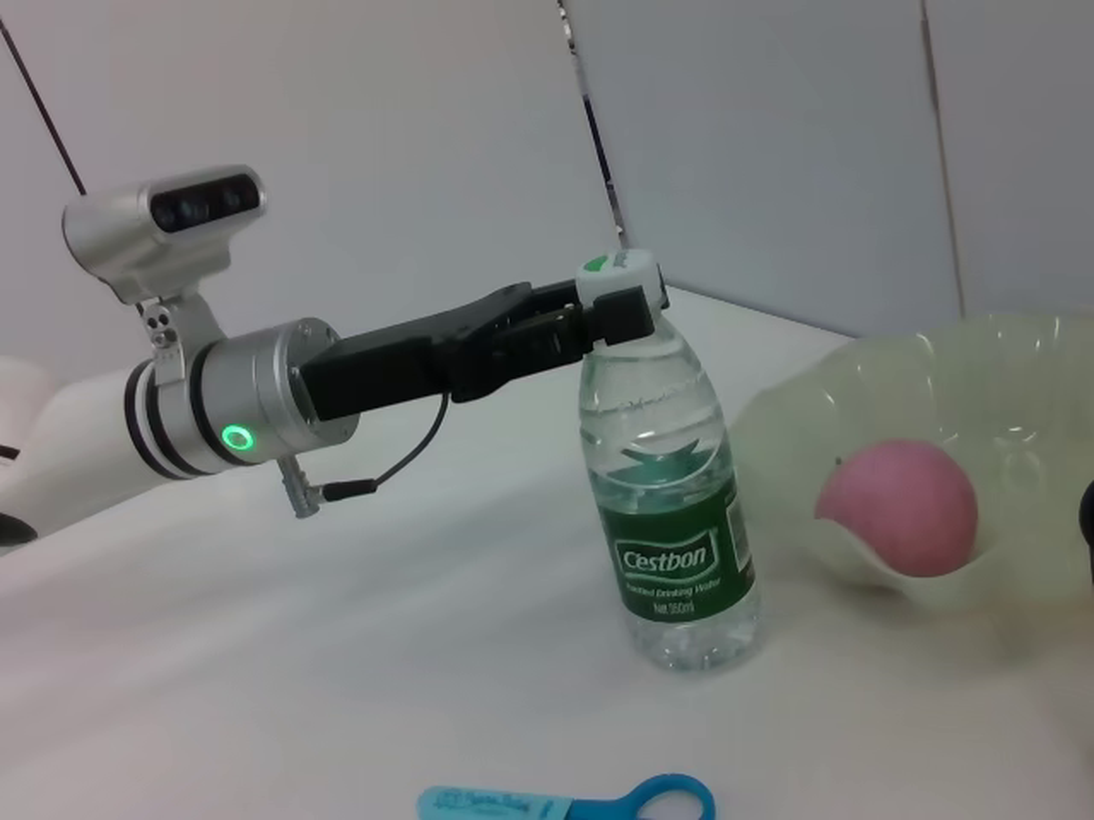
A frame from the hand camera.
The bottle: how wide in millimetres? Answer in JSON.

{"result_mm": 56}

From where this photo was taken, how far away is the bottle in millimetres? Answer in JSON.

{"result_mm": 397}

